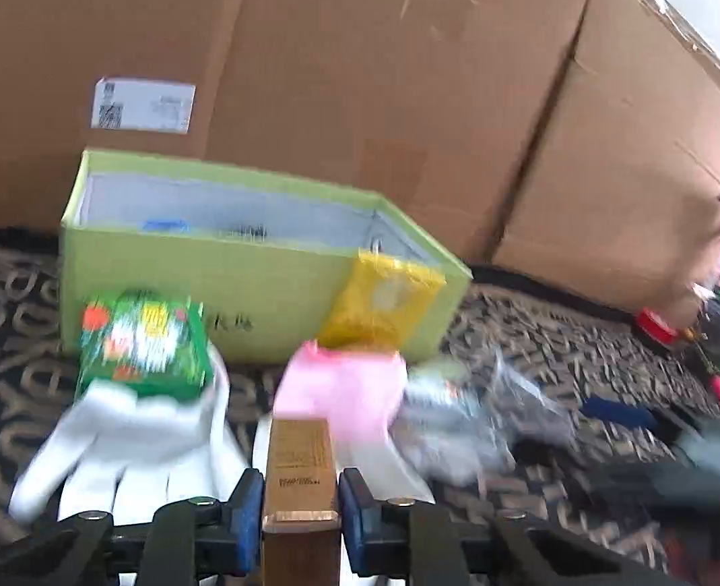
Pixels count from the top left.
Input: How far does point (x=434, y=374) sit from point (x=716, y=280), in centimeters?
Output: 78 cm
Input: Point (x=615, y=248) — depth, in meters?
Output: 0.65 m
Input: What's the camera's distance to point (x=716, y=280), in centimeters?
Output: 79 cm
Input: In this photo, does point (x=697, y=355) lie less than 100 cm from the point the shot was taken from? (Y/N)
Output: Y
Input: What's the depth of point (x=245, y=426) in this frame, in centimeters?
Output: 27 cm
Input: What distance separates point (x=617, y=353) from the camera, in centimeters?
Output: 60 cm
